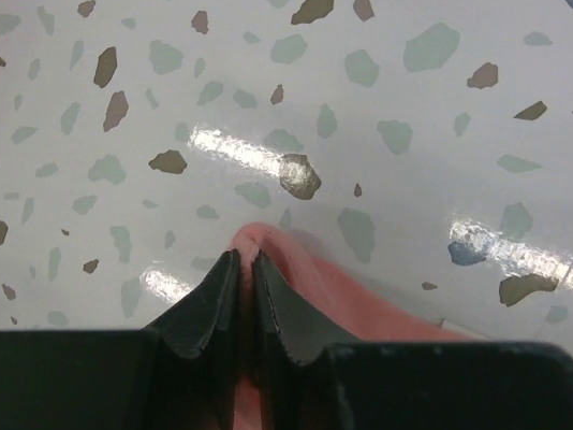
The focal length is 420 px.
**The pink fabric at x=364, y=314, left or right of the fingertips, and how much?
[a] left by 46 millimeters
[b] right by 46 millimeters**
[b]

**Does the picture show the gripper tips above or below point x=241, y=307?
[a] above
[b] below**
[a]

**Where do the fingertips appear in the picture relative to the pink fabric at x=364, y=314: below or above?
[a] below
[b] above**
[b]

